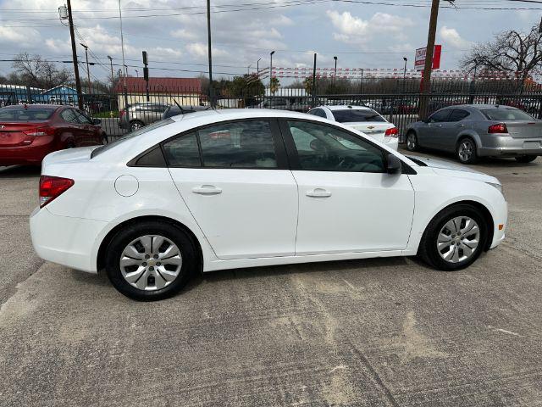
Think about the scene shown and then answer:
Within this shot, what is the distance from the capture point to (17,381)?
2420 millimetres

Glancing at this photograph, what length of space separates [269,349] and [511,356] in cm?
160

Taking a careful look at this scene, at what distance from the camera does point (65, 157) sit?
3600 mm

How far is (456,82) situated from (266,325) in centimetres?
1887

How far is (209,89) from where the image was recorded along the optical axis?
15469 millimetres

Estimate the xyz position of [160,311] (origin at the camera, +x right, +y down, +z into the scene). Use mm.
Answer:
(-874, 854, 3232)

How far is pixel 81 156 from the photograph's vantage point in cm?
354

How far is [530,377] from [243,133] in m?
2.64

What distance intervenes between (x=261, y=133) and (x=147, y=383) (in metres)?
2.08

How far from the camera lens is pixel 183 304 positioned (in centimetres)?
334

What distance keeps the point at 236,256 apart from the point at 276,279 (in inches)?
22.3

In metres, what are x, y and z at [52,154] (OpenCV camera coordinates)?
(-2.05, -0.46, 3.84)

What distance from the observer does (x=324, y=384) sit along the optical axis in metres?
2.44

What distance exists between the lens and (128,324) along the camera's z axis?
305cm

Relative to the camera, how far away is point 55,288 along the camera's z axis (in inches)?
142

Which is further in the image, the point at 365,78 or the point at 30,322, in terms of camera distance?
the point at 365,78

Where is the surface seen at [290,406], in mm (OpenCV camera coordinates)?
(105, 1123, 2264)

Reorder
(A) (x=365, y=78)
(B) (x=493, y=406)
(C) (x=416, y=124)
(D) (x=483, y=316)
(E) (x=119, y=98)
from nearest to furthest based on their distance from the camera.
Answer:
(B) (x=493, y=406) → (D) (x=483, y=316) → (C) (x=416, y=124) → (E) (x=119, y=98) → (A) (x=365, y=78)

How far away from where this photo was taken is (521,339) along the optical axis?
2.88 metres

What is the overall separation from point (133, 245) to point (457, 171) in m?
3.06

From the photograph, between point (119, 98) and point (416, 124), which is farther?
point (119, 98)

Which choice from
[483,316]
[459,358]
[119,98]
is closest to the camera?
[459,358]

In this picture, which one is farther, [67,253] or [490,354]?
[67,253]
